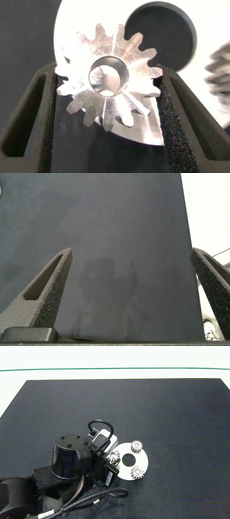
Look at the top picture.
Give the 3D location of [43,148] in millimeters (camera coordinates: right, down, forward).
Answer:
(-20, 17, 77)

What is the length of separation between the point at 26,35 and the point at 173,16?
10.5cm

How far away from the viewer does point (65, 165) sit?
18.1 centimetres

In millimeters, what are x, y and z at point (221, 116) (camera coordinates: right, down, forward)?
(68, 19, 191)

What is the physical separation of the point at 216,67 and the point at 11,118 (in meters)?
0.14

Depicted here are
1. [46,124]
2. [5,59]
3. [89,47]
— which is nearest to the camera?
[46,124]

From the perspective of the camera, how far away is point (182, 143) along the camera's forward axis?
0.09 metres

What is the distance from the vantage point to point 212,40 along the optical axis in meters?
0.20

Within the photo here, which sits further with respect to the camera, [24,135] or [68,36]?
[68,36]

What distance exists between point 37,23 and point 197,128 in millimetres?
138

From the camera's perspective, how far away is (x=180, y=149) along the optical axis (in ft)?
0.30

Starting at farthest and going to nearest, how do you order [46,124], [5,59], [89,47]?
[5,59]
[89,47]
[46,124]

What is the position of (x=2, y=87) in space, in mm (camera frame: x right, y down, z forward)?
(-76, 1, 183)

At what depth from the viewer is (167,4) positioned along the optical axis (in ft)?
0.67

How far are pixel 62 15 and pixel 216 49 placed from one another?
107 mm

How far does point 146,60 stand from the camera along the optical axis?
0.361 feet

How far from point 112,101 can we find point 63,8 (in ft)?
0.36

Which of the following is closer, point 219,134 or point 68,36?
point 219,134

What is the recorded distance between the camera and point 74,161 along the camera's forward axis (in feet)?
0.60

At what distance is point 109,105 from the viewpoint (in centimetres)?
10.4

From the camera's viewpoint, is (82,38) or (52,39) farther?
(52,39)

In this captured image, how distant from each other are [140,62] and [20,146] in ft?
0.17

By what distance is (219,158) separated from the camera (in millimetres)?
87
